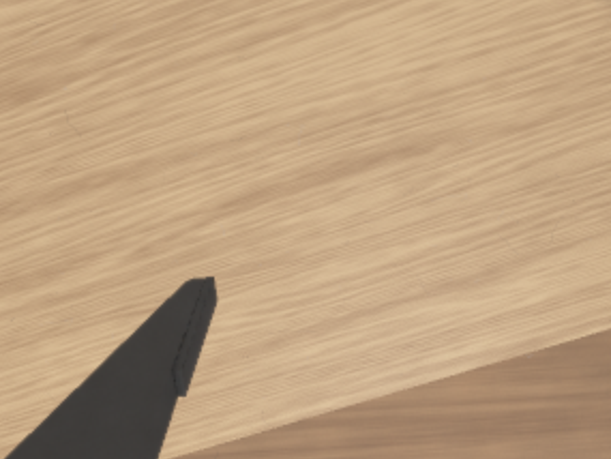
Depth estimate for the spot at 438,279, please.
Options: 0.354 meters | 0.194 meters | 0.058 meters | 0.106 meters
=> 0.354 meters
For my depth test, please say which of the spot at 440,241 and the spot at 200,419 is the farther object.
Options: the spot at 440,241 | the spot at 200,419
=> the spot at 200,419
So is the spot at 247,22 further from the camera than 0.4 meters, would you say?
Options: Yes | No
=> No
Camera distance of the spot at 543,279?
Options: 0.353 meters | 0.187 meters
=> 0.353 meters
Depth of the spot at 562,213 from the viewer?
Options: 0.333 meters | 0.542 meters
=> 0.333 meters
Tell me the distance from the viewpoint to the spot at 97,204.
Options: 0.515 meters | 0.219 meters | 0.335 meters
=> 0.335 meters
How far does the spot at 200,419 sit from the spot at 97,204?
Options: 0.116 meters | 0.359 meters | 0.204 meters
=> 0.116 meters
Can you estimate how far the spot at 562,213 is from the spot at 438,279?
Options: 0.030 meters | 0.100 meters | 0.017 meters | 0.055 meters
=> 0.055 meters
